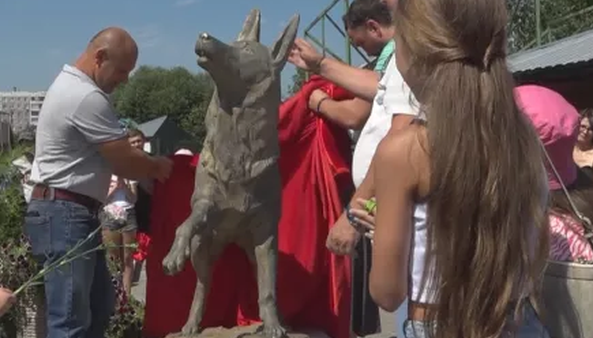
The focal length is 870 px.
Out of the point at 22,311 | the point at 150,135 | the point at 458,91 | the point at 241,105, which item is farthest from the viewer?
the point at 150,135

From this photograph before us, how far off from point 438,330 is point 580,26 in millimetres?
17393

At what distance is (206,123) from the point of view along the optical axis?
4.06 metres

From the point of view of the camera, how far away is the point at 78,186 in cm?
398

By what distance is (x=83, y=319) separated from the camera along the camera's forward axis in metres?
4.04

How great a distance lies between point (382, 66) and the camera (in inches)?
143

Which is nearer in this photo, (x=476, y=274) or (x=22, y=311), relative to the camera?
(x=476, y=274)

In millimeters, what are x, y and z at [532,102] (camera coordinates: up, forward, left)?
(167, 2250, -594)

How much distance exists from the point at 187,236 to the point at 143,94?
41.9 meters

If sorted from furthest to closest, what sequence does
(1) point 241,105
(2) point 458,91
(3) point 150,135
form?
(3) point 150,135 > (1) point 241,105 > (2) point 458,91

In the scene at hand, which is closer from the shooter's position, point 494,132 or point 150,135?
point 494,132

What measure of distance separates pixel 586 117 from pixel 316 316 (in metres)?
3.11

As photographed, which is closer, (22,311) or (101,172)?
(101,172)

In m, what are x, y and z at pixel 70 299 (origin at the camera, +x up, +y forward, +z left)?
(-0.60, 3.97, 1.04)

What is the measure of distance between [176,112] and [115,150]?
132ft

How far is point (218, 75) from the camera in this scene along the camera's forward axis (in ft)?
12.5

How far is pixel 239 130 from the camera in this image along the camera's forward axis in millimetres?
3918

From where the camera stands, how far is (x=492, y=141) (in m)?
1.73

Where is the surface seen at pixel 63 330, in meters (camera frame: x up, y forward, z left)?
(-0.75, 3.98, 1.08)

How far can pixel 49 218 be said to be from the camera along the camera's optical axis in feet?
13.1

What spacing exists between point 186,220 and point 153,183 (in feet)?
1.35

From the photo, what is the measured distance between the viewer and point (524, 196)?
1.77 metres

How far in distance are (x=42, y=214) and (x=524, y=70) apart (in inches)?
271
